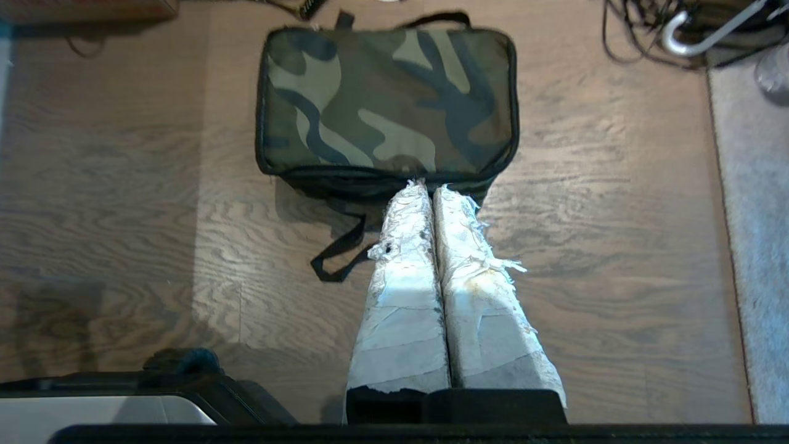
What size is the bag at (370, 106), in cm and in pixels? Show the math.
Physical size ≈ 31.2 cm
Endpoints: (258, 106), (517, 108)
Apparent size = √((517 − 258)² + (108 − 106)²) = 259 px
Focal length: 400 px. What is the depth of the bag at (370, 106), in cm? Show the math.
Depth = focal length × physical size ÷ apparent size = 400 × 31.2 ÷ 259 = 48.2 cm
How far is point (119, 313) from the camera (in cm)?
63.8
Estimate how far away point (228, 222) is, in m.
0.65
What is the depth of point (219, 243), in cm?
64.4
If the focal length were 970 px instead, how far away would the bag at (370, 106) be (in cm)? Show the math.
Depth = focal length × physical size ÷ apparent size = 970 × 31.2 ÷ 259 = 116.8 cm
